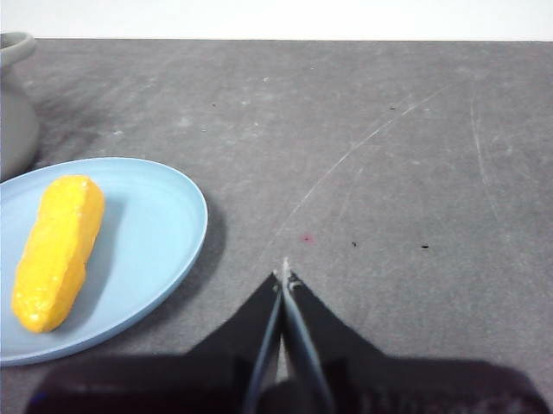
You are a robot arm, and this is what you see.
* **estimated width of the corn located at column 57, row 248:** 4 centimeters
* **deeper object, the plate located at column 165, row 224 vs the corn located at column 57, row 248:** The plate
